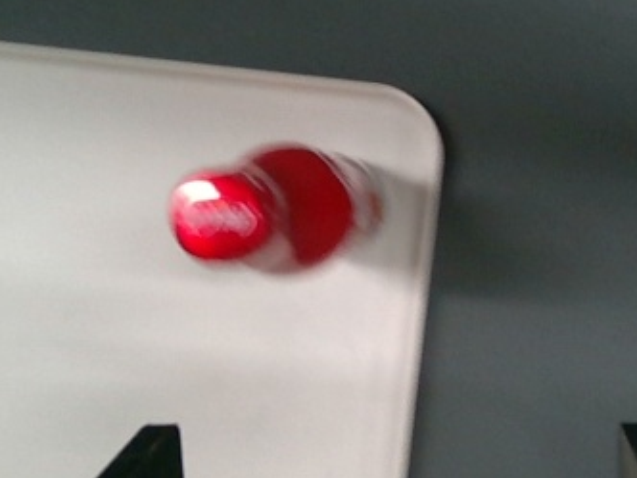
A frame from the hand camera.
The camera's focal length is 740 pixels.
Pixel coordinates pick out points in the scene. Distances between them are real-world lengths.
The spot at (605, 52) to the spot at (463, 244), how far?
12.7 cm
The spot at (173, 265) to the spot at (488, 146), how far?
17.8 cm
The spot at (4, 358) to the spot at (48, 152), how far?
11.2 cm
